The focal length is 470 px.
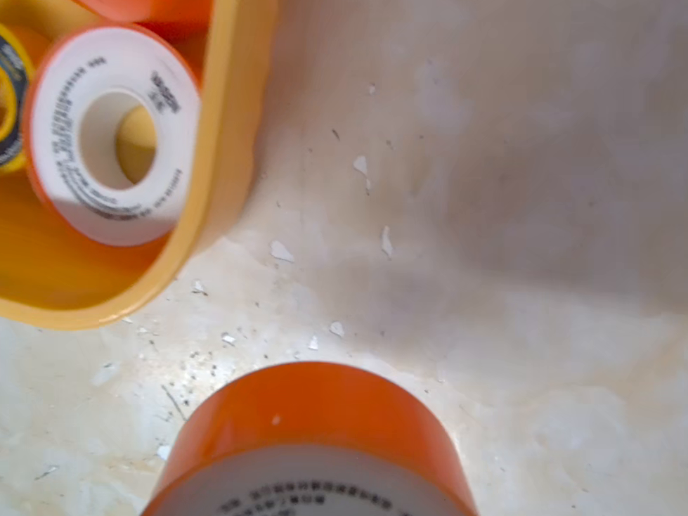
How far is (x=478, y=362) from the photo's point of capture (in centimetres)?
17.9

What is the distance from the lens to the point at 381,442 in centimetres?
7.7

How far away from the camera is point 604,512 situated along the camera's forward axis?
177 mm

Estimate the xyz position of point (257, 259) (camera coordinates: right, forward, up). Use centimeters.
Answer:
(-3.5, 18.7, -0.1)

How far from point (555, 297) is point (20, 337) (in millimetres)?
232

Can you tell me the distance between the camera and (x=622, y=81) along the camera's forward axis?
16.1 centimetres

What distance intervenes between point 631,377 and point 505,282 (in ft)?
0.173

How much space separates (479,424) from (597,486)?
0.047 meters

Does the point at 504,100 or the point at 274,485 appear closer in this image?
the point at 274,485

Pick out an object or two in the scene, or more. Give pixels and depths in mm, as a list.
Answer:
- orange-rimmed spool (310, 457): 73 mm

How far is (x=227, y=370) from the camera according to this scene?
0.640ft

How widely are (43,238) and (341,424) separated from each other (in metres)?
0.146

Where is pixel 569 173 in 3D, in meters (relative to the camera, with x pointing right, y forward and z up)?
(0.074, 0.167, 0.025)

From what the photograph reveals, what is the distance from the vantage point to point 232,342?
0.194 m

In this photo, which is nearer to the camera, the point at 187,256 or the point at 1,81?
the point at 187,256

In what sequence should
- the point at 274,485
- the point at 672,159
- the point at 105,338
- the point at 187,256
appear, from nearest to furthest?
the point at 274,485 < the point at 187,256 < the point at 672,159 < the point at 105,338

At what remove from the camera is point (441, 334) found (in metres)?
0.179

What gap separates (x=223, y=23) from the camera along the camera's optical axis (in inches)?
4.45
